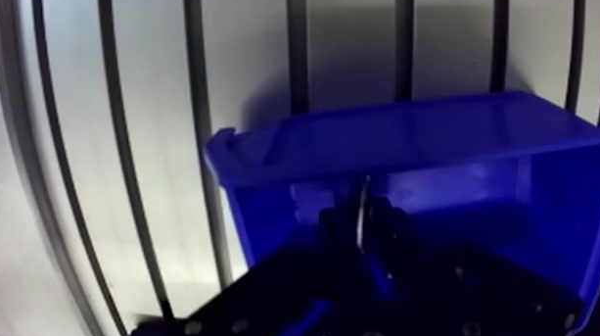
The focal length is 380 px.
which of the point at 216,207 and the point at 69,310 does the camera see from farther away
Answer: The point at 69,310
Tell me how far into the scene the point at 395,166 sits, measured from the camera.
Answer: Approx. 11.0 centimeters
How far away from the viewer does the blue bin at 421,144 sit?
Answer: Approx. 12.2 centimeters
At what distance from the camera does the point at 475,65 appear?
Answer: Approx. 16.6 centimeters
Depth-wise, how much farther is the point at 79,159 than the point at 422,126?
Answer: Approx. 6.2 centimeters
